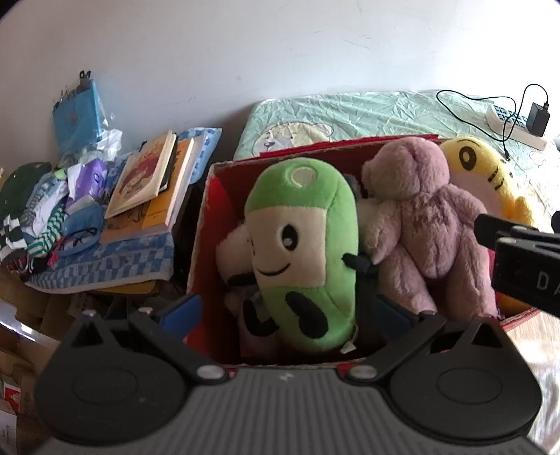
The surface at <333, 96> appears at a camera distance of 0.541 meters.
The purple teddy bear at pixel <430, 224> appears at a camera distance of 0.150 meters.
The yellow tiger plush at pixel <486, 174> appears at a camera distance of 0.155 meters.
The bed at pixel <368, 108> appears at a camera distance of 0.493 meters.
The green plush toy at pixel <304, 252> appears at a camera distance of 0.140 meters.
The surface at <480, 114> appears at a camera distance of 0.437 meters.
